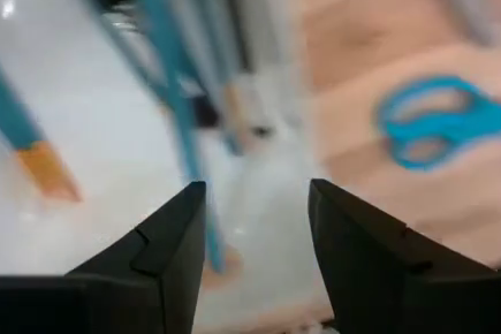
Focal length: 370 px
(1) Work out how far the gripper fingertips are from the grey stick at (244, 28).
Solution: 78 mm
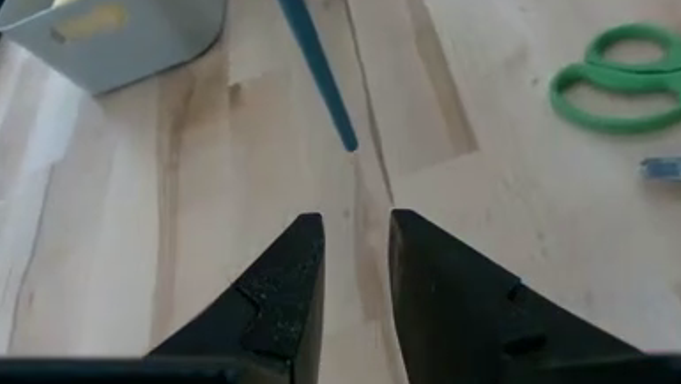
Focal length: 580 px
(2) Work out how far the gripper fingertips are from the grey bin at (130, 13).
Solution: 294 mm
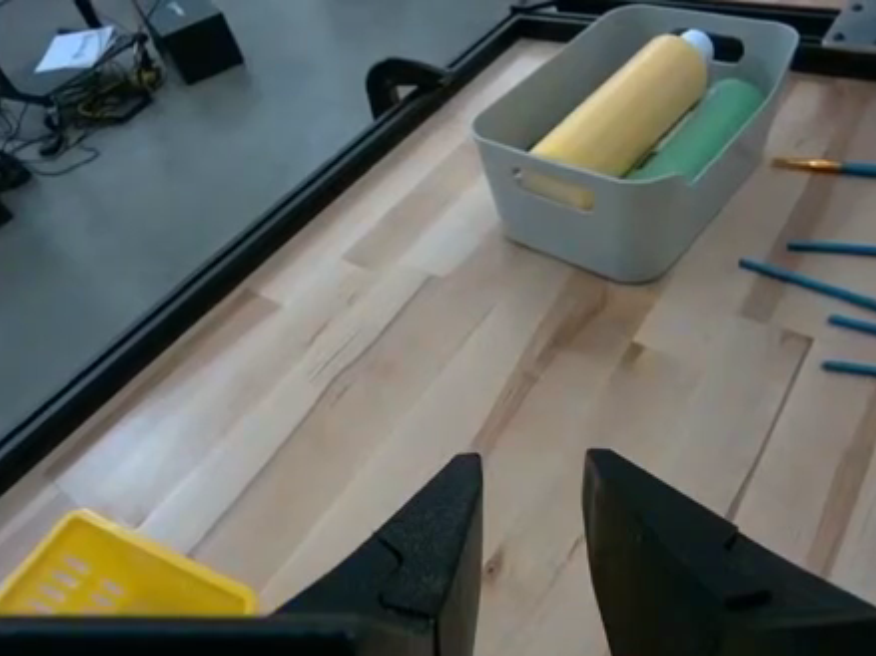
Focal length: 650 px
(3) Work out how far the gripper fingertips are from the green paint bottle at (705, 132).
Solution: 365 mm
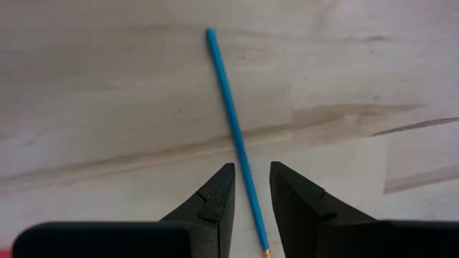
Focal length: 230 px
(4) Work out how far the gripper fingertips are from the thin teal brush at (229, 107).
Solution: 34 mm
